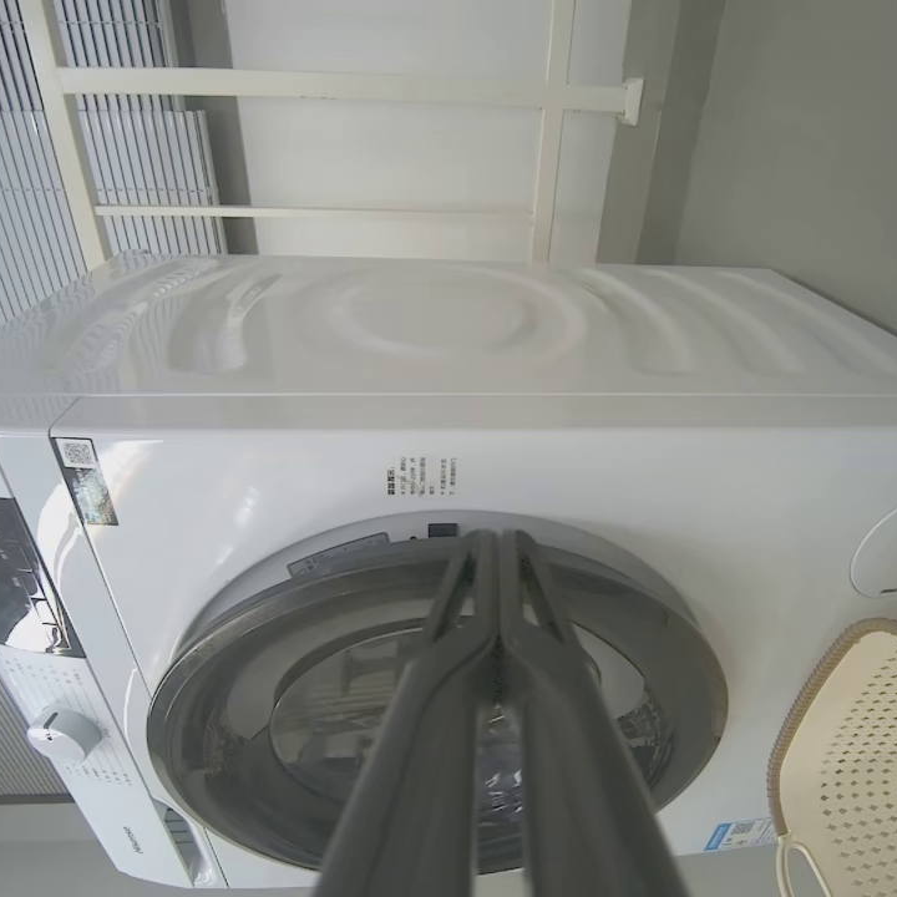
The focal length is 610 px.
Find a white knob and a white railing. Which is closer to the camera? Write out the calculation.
White knob: at (64, 736), depth ≈ 52.5 cm
White railing: at (551, 95), depth ≈ 110.6 cm
Compare the depths: 52.5 < 110.6
Closer: white knob
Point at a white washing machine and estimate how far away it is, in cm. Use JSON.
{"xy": [197, 465], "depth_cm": 39.8}
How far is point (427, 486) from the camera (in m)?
0.423
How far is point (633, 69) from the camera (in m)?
1.131
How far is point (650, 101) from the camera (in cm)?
104.9
